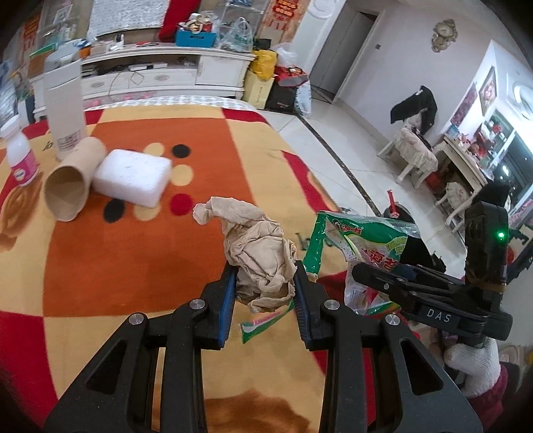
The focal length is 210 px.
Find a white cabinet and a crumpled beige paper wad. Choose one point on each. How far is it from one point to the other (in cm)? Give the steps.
White cabinet: pixel (160, 77), depth: about 114.7 cm
Crumpled beige paper wad: pixel (258, 253), depth: about 10.7 cm
Difference in the image plane: about 134.5 cm
Depth difference = 114.7 - 10.7 = 104.0 cm
Straight-line distance = sqrt(difference in the image plane^2 + depth difference^2) = sqrt(134.5^2 + 104.0^2) = 170.0 cm
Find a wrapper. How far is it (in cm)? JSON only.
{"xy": [360, 240], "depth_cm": 17.0}
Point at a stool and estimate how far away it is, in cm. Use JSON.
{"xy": [416, 160], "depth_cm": 152.6}
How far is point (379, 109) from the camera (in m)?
2.292
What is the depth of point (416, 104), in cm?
143.5
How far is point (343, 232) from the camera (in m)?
0.171
